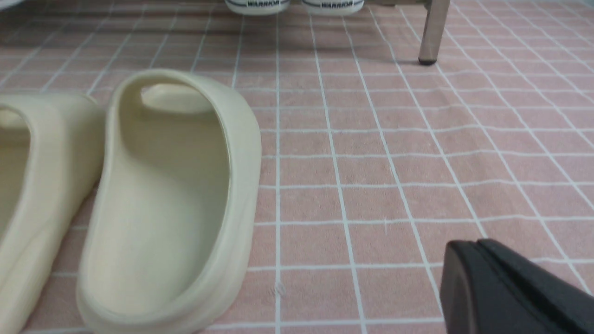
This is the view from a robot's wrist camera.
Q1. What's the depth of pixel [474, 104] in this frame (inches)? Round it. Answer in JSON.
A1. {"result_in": 17}

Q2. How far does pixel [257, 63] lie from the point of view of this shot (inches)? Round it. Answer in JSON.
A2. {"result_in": 20}

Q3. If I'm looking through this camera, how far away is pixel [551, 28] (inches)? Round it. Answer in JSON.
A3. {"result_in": 24}

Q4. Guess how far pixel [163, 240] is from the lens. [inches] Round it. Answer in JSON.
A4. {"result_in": 10}

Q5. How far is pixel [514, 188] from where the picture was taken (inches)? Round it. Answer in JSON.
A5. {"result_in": 13}

